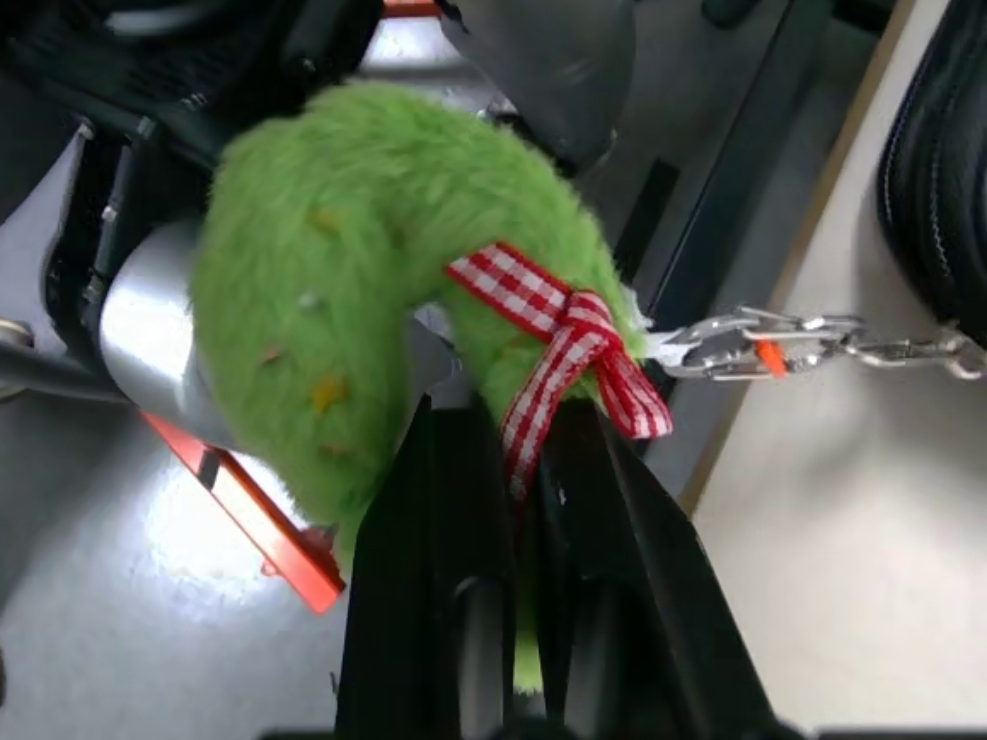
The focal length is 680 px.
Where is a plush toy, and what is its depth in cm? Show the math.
Location: (348, 203)
Edges: (220, 406), (550, 167)
Apparent size = sqrt((550 - 220)**2 + (406 - 167)**2) = 407 px
Physical size ~ 5.7 cm
Depth = focal length * physical size / apparent size = 680 * 5.7 / 407 = 9.5 cm
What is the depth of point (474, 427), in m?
0.077
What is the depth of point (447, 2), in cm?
34.6
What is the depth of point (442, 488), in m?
0.068
